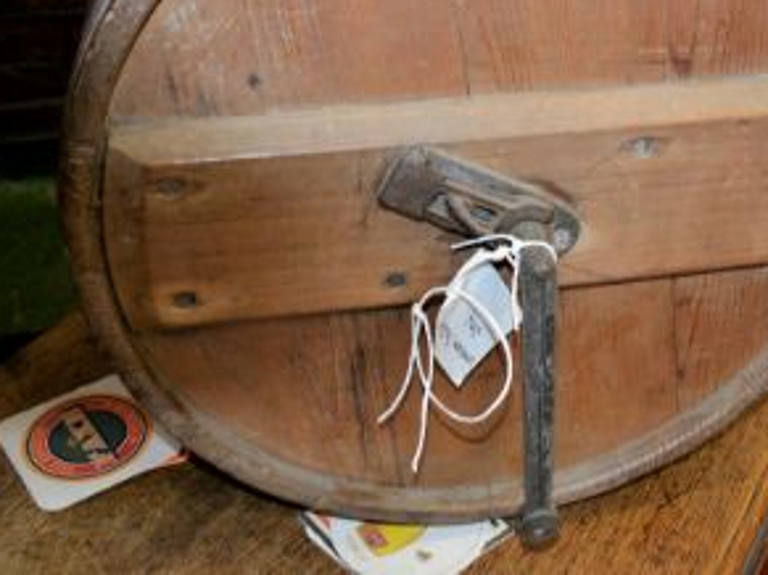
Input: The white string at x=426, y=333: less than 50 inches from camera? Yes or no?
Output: Yes.
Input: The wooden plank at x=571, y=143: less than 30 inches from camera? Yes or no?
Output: No.
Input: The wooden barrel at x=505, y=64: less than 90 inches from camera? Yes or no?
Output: Yes.
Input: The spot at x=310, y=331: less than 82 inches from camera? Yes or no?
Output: Yes.
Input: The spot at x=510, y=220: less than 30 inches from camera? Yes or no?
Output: No.
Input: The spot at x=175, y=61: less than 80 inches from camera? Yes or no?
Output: Yes.
